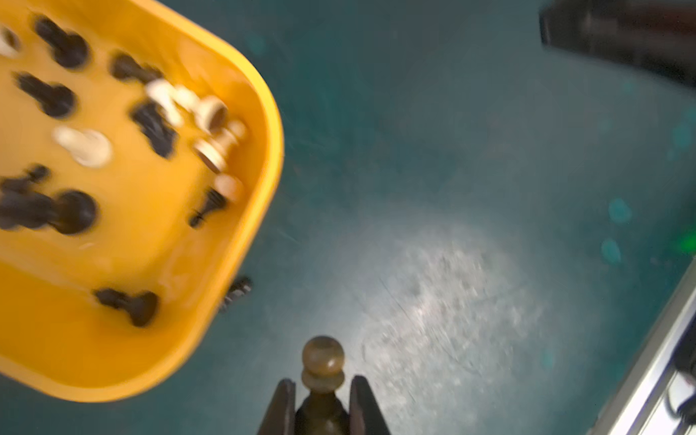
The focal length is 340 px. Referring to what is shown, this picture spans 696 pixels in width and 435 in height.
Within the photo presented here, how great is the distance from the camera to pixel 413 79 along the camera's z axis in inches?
9.29

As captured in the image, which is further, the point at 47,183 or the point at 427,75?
the point at 427,75

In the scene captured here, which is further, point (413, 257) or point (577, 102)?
point (577, 102)

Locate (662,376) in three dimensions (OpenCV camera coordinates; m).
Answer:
(0.219, 0.105, 0.258)

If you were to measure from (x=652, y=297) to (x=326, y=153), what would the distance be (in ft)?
0.836

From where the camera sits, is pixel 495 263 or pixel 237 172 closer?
pixel 237 172

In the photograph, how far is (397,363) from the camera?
22.7 centimetres

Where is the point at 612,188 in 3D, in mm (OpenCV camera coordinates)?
(190, -20, 261)

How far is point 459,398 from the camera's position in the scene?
234mm

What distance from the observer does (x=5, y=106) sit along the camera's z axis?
0.184 m

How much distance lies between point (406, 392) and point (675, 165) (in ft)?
0.833

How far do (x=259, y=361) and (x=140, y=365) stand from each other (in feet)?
0.252

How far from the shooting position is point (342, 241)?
0.223m

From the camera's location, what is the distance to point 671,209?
26.9 cm

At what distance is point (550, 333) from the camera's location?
24.8cm

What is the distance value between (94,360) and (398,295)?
0.173 m

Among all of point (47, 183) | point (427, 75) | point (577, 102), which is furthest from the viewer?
point (577, 102)

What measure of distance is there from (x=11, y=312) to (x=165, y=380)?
0.283 ft

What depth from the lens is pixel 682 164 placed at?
0.273 metres

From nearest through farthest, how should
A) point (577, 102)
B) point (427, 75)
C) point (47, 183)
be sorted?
point (47, 183) → point (427, 75) → point (577, 102)

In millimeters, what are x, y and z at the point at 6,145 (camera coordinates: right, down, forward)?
(-201, -39, 182)

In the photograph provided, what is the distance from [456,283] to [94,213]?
9.09 inches

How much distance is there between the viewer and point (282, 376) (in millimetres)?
213
